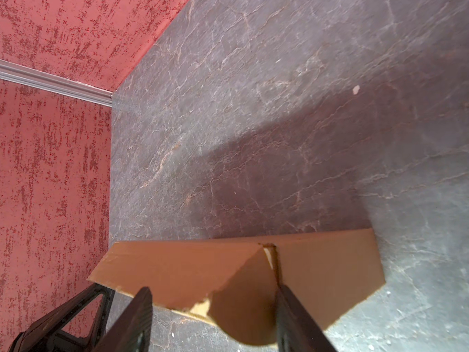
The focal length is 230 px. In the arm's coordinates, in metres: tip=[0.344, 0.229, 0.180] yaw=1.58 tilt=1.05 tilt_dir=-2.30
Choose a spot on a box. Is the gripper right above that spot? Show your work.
Box: at (332, 282)
Spot straight below the gripper: (207, 299)
Error right in the image ≈ 0.015 m
Error up in the image ≈ -0.005 m (measured in the arm's xy plane; from this camera angle, the point appears above the landing spot)
Image right, in the arm's axes = (cos(yaw), sin(yaw)) = (cos(1.58), sin(1.58)) = (-0.009, 1.000)
Image up, in the arm's axes = (-sin(yaw), cos(yaw)) = (-1.000, -0.009)
Move = error right · image right + error up · image up = 0.015 · (-0.009, 1.000) + (-0.005) · (-1.000, -0.009) = (0.005, 0.015) m
Goal = tip + move = (0.344, 0.229) + (0.005, 0.015) = (0.349, 0.244) m
Distance to move = √(0.005² + 0.015²) = 0.016 m
Lined up (within 0.02 m)? 0.016 < 0.02, so yes
